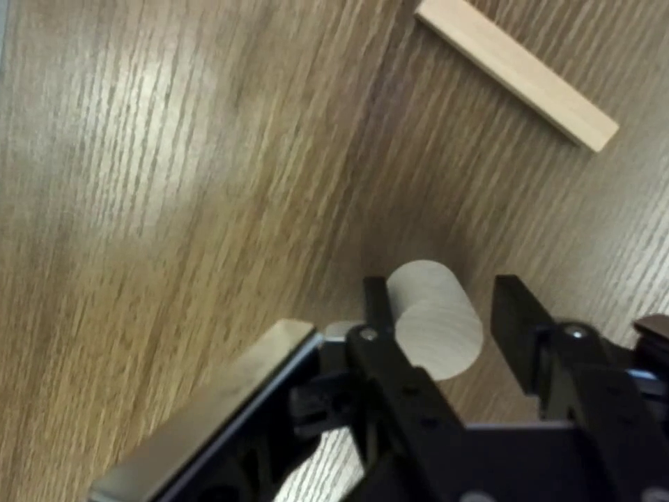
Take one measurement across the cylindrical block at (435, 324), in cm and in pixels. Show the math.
Actual size ≈ 4.2 cm
Edges: (402, 265), (462, 372)
Size in the image = sqrt((462 - 402)^2 + (372 - 265)^2) = 123 px
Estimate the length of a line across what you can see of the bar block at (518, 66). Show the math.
Actual size ≈ 1.2 cm
Edges: (503, 85), (530, 52)
Size in the image = sqrt((530 - 503)^2 + (85 - 52)^2) = 43 px
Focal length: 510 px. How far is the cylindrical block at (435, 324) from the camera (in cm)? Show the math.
Depth = focal length * actual size / size in the image = 510 * 4.2 / 123 = 17.4 cm
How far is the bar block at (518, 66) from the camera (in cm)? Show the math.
Depth = focal length * actual size / size in the image = 510 * 1.2 / 43 = 14.2 cm
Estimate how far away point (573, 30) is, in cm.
16.2
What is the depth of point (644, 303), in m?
0.196
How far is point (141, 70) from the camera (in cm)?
16.1
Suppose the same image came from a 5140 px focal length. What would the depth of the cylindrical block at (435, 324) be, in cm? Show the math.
Depth = focal length * actual size / size in the image = 5140 * 4.2 / 123 = 175.5 cm
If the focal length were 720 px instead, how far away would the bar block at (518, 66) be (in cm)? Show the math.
Depth = focal length * actual size / size in the image = 720 * 1.2 / 43 = 20.1 cm
